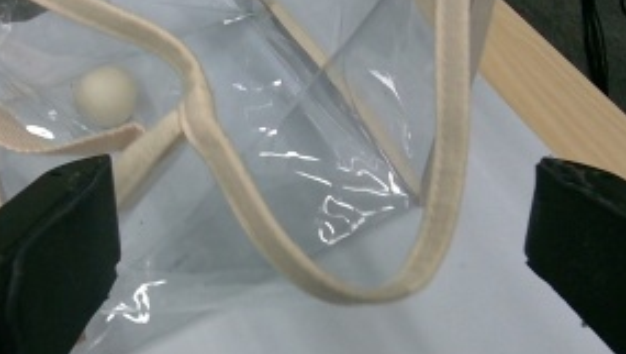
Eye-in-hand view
* **pixel column 600, row 115 depth (from camera):** 15.4 inches
* **far object pixel column 49, row 295 vs pixel column 69, row 113:** pixel column 69, row 113
* **pixel column 93, row 3/pixel column 56, row 108 farther from lens:** pixel column 56, row 108
* **camera depth of pixel column 222, row 218:** 11.8 inches
* **camera depth of pixel column 97, row 9:** 5.4 inches
